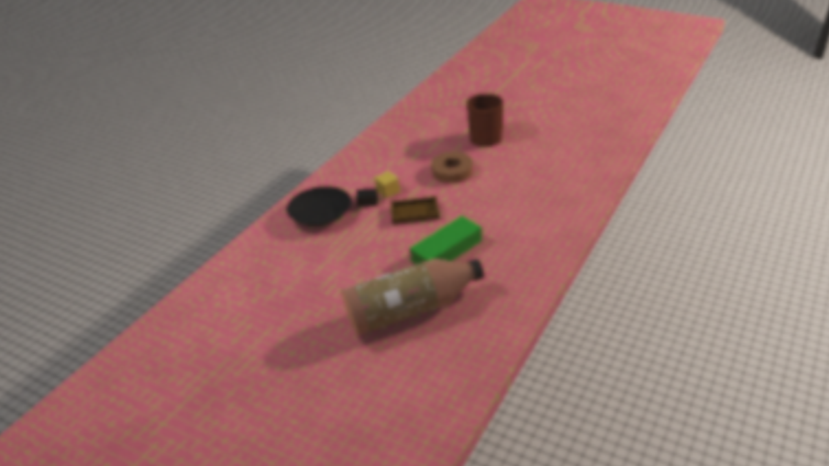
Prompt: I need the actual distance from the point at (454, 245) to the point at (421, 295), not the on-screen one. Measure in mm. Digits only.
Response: 132

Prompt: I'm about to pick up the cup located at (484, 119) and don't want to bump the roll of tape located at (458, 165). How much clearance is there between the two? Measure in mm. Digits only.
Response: 56

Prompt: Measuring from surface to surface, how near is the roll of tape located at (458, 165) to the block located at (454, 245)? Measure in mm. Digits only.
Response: 126

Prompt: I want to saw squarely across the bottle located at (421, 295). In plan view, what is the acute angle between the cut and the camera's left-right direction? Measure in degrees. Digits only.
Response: 73

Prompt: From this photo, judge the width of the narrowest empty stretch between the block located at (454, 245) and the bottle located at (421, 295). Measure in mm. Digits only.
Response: 20

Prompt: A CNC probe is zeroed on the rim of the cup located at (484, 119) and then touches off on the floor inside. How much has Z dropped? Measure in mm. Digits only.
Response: 69

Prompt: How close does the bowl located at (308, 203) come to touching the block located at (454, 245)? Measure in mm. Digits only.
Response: 145

